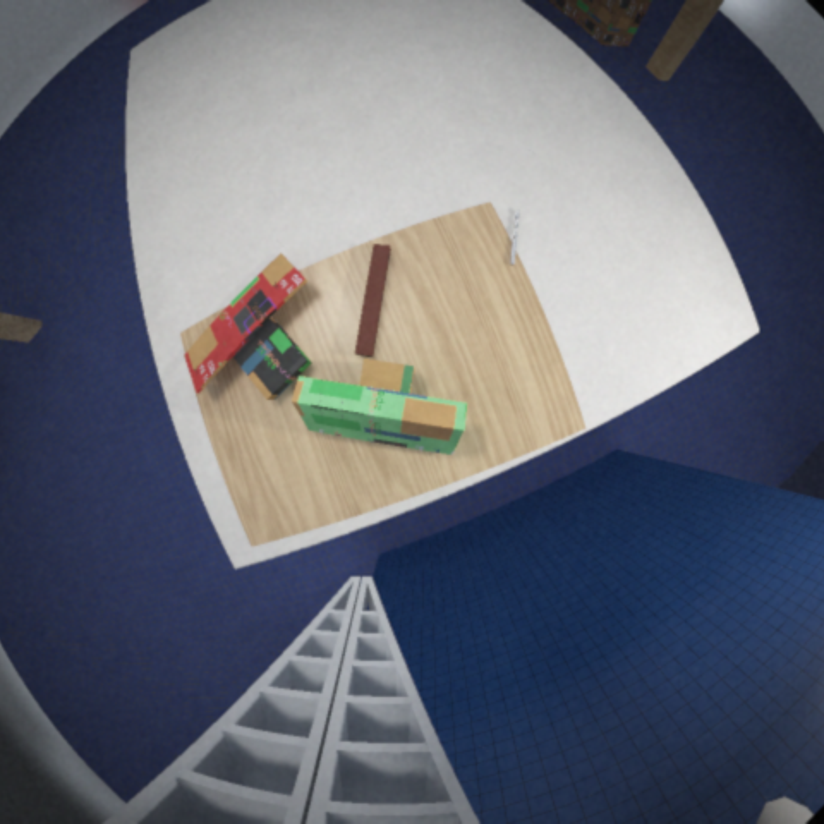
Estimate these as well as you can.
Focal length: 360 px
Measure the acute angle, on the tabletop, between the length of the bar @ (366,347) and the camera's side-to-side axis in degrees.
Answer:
81°.
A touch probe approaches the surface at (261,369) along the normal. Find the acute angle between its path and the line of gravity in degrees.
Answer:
0°.
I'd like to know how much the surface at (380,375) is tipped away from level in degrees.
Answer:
0°.
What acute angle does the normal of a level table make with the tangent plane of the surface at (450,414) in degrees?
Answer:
65°.
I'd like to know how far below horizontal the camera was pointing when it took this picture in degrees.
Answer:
88°.
